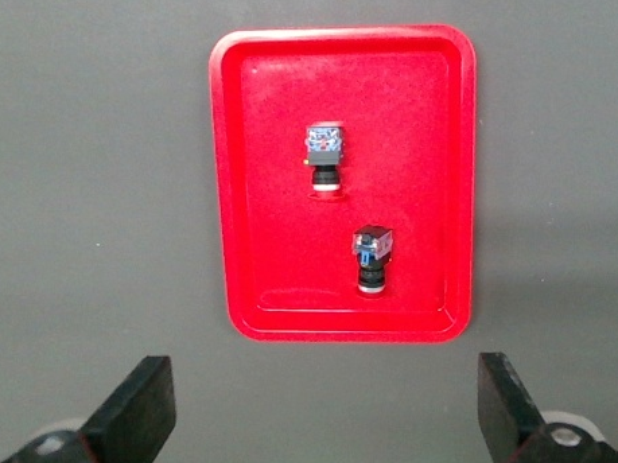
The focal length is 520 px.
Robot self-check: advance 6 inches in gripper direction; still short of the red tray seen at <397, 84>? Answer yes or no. Yes
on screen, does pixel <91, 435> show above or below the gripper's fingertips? Below
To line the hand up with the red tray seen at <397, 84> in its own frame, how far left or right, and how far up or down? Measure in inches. Right by 1.9 inches and up by 5.5 inches
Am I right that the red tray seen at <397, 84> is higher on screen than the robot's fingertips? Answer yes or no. Yes
